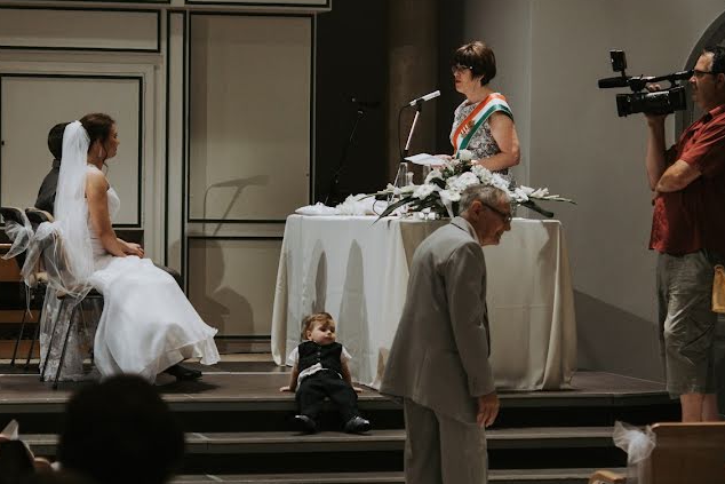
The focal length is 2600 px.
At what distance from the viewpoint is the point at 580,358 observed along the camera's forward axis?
15387 mm

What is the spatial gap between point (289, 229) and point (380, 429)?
2.88m

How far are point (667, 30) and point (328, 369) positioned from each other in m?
4.21

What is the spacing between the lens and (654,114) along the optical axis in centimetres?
1141

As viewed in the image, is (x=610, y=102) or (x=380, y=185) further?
(x=380, y=185)

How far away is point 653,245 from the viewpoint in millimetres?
11862

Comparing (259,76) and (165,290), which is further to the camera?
(259,76)

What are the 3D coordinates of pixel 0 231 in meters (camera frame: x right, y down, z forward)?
(-2.38, -0.07, 17.08)

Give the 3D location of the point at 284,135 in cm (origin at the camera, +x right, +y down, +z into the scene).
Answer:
(-53, -72, 1752)

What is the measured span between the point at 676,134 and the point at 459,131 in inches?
85.6

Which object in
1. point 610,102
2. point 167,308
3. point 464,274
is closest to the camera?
point 464,274

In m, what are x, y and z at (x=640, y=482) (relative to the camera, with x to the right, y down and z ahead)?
(0.85, 0.73, 7.98)

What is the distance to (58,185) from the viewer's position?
1318 centimetres

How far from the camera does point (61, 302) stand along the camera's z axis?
13342 mm

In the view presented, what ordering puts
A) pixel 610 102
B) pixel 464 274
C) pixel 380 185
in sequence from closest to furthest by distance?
1. pixel 464 274
2. pixel 610 102
3. pixel 380 185

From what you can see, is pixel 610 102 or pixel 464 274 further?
pixel 610 102

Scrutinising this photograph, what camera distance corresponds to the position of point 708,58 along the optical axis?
11.3 metres

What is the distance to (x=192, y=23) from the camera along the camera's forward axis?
1726 cm

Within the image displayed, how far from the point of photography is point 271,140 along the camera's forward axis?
17499 mm

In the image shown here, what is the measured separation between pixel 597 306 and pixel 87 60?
3917mm

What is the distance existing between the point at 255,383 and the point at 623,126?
312 cm

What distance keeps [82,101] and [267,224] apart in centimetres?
149

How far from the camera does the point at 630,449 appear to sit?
7963 millimetres
